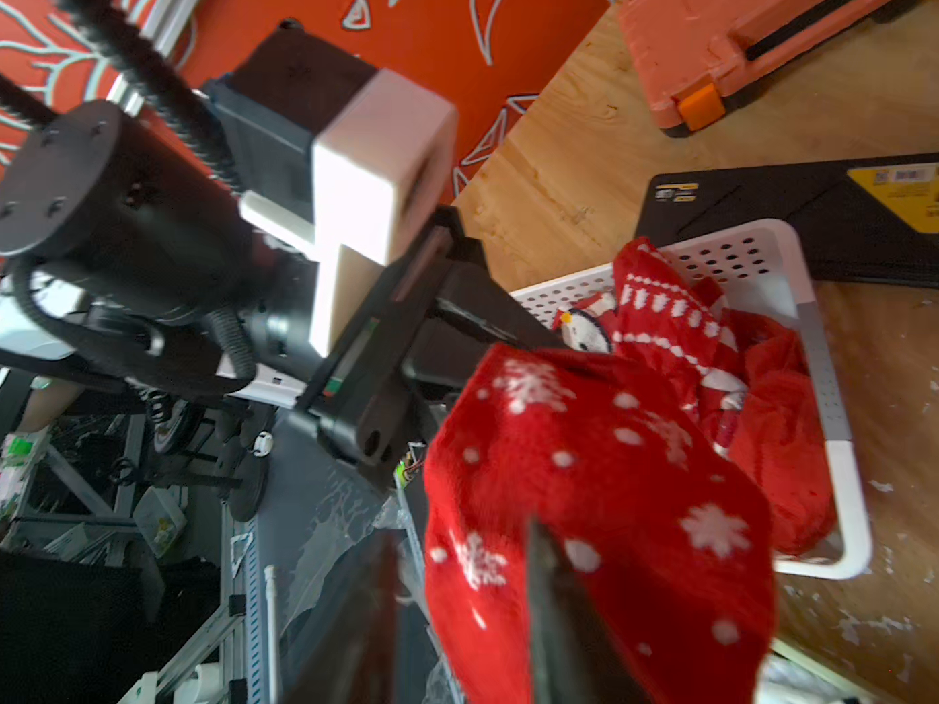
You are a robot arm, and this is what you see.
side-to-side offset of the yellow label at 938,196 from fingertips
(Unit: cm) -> 32.2 centimetres to the right
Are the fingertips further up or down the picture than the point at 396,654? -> up
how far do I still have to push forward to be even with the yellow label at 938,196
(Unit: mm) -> 243 millimetres
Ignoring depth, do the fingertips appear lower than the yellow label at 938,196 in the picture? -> yes
